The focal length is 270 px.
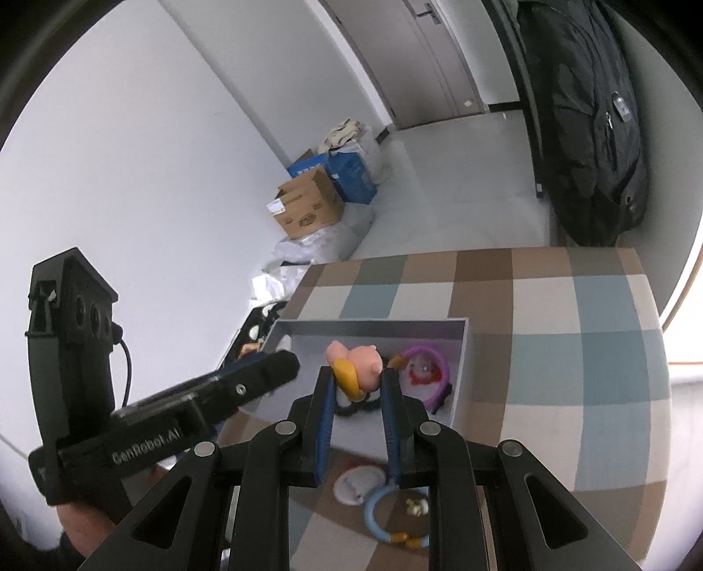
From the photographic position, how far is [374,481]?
0.16 meters

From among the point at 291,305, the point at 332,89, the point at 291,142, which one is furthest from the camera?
the point at 332,89

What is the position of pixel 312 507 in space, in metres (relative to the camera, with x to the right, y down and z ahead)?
(-0.039, 0.171, 0.181)

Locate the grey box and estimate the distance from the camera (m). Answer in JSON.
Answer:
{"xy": [465, 352], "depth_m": 0.153}

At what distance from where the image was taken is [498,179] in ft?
3.38

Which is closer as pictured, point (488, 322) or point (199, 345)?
point (488, 322)

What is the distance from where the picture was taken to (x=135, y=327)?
72.5 centimetres

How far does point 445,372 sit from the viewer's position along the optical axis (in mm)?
191

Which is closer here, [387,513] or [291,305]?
[387,513]

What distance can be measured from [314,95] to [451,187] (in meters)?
1.10

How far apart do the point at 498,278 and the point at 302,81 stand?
1790 mm

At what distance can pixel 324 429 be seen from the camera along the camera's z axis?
3.20 inches

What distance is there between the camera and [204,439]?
8.1 cm

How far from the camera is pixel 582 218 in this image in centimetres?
31.1

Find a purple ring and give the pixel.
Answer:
[429, 376]

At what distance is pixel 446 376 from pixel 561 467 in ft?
0.38

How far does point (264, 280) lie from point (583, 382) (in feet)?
3.65

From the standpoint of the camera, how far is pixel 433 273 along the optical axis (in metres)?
0.29

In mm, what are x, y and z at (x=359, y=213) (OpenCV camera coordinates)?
(4, -413, 1175)
